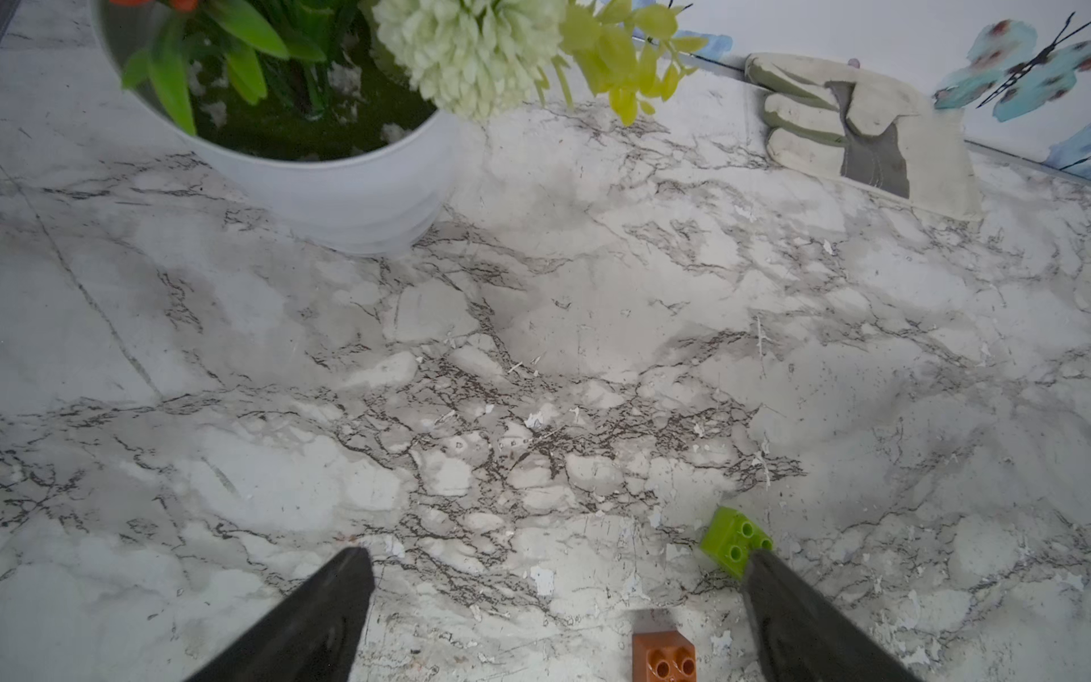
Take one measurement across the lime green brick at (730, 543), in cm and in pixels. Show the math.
Physical size ≈ 3.4 cm
Endpoints: (714, 561), (752, 521)
Size in pixels = √((752 − 714)² + (561 − 521)²) = 55 px
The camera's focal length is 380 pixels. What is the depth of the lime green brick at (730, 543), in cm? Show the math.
Distance from the camera = focal length × physical size / size in pixels = 380 × 3.4 / 55 = 23.5 cm
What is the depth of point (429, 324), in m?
0.25
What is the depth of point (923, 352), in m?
0.33
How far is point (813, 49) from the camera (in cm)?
36.0
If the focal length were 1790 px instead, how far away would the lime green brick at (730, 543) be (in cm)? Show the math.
Distance from the camera = focal length × physical size / size in pixels = 1790 × 3.4 / 55 = 110.7 cm
